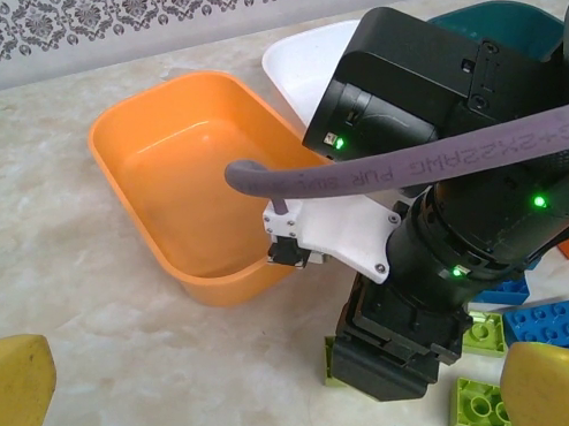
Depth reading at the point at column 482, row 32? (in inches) ~21.8 inches.
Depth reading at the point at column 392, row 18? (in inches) ~7.0 inches.
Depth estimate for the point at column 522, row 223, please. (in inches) ~6.6 inches.
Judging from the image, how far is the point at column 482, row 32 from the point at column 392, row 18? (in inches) ~17.8 inches.
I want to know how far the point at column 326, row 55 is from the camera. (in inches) ~21.2 inches.
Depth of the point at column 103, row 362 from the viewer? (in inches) ~14.0 inches.
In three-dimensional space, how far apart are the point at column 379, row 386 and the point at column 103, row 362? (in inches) ~8.5 inches.
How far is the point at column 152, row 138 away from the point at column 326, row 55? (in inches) ~9.0 inches.
